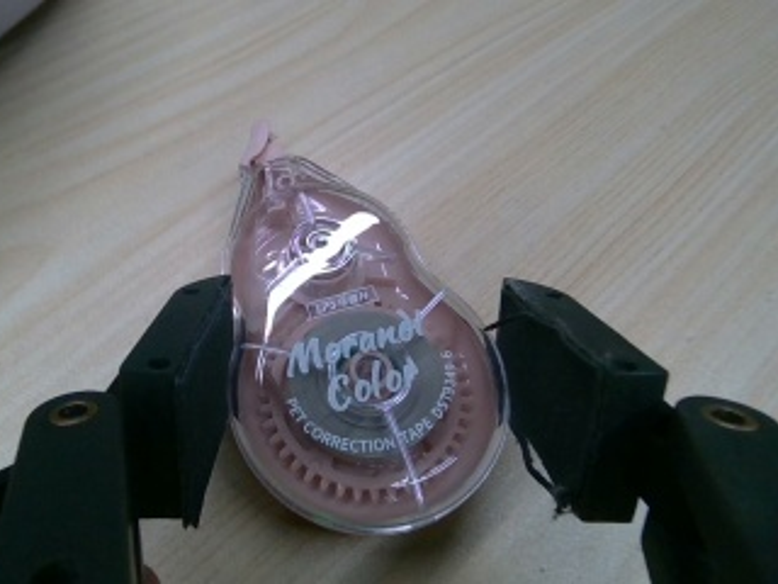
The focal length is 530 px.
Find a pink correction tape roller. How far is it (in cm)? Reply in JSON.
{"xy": [368, 402], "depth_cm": 8.5}
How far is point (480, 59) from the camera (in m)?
0.17
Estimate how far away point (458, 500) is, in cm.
8.3
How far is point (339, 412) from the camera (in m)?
0.08
